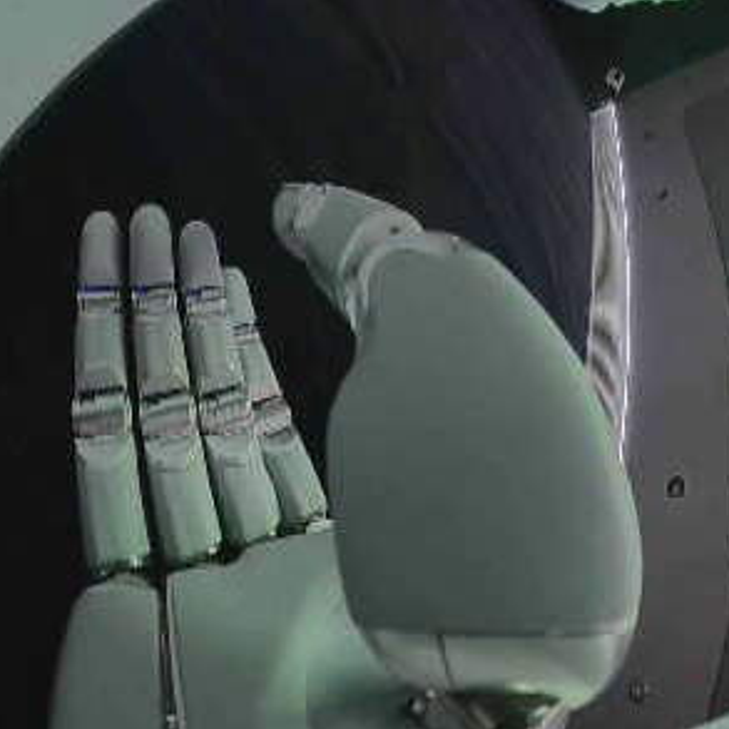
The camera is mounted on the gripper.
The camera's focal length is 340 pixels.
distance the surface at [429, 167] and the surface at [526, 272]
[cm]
50.2 cm.
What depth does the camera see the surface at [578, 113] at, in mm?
1748 mm.
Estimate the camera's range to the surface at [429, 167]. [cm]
78.2 cm.
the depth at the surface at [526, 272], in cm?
106.1 cm.
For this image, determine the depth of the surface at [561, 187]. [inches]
52.8 in.
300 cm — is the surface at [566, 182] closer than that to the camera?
Yes.
